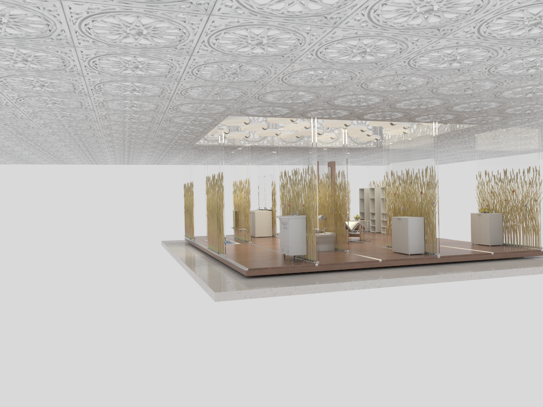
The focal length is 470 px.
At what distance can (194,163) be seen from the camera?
20.3 meters

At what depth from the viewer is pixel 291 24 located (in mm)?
4485

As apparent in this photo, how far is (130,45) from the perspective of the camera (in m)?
4.99

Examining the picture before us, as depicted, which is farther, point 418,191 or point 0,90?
point 418,191

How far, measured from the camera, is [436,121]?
8.93m

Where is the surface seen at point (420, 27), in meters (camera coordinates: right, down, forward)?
(1.47, -1.74, 4.64)

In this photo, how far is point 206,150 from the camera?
35.9 ft

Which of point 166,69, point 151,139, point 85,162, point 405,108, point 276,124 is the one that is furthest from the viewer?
point 85,162

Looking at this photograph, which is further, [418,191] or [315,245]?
[418,191]

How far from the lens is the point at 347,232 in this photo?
980 cm

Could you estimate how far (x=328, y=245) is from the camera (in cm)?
1022

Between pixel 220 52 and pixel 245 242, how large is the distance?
7.90 meters

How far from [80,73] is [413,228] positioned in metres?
6.44

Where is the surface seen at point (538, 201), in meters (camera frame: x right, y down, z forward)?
(5.48, -0.04, 9.65)

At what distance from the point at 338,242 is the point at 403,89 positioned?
386cm

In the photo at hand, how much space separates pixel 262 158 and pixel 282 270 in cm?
790

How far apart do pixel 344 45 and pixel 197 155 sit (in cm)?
1210

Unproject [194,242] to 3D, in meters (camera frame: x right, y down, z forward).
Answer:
(-2.15, 1.11, 13.19)

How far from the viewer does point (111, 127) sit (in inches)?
406

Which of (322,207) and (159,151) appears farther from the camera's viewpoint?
(159,151)

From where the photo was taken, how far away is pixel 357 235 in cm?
1270

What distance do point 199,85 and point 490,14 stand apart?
12.8 ft

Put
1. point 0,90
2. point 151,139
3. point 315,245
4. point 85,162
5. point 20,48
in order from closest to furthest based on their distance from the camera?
point 20,48 → point 0,90 → point 315,245 → point 151,139 → point 85,162
